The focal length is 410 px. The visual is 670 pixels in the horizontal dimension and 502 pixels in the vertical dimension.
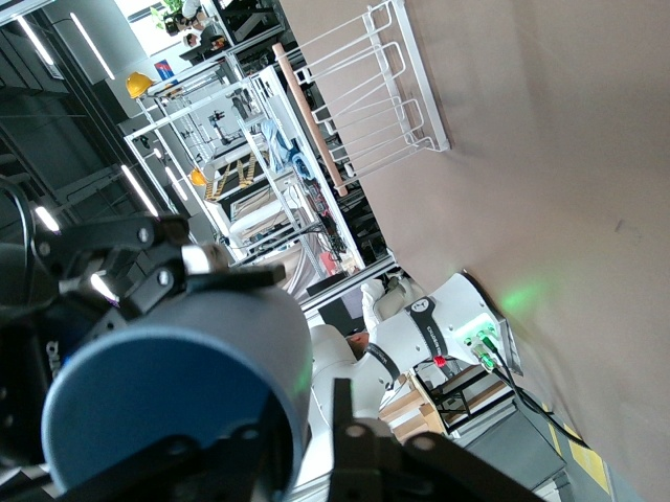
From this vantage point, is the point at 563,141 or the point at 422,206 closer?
the point at 563,141

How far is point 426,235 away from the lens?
1.033 m

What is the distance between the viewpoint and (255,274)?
0.573ft

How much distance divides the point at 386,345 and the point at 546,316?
13.02 inches

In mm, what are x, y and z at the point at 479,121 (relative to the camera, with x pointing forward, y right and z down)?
(536, 189, -174)

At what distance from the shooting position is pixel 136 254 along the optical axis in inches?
8.02

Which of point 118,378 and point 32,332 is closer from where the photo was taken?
point 118,378

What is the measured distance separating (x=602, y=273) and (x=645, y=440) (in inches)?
10.62

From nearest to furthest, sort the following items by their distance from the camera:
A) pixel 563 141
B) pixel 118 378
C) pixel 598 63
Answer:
pixel 118 378 → pixel 598 63 → pixel 563 141

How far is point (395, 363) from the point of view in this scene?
2.781 ft

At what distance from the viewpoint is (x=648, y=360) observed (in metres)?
0.449

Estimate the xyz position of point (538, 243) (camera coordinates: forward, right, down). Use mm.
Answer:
(546, 272, -13)

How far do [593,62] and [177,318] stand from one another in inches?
14.76

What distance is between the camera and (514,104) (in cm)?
45.1

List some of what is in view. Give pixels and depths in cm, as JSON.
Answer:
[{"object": "wall", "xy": [523, 157], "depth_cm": 48.3}]

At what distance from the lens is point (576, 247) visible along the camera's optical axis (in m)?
0.474

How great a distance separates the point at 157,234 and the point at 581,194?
415 millimetres

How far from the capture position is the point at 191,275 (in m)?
0.175
